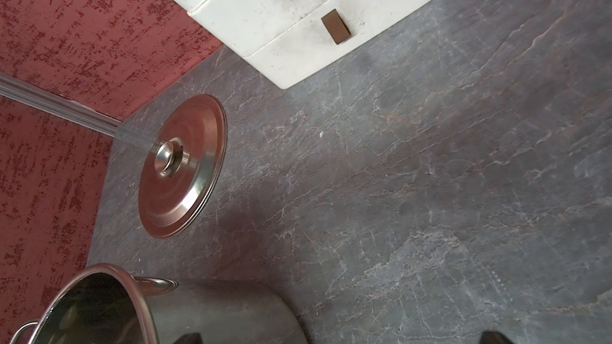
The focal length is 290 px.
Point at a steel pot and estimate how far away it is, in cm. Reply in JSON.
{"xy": [103, 329], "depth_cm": 32.6}
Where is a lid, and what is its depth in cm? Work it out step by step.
Location: (182, 165)
Edge pixels: (149, 233), (216, 99)
Size in the image = √((216 − 149)² + (233 − 99)²) = 150 px
Actual size ≈ 26.0 cm
Depth = focal length × actual size / size in the image = 290 × 26.0 / 150 = 50.3 cm
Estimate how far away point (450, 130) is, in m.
0.29
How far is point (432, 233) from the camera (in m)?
0.28
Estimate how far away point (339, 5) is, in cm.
33.6
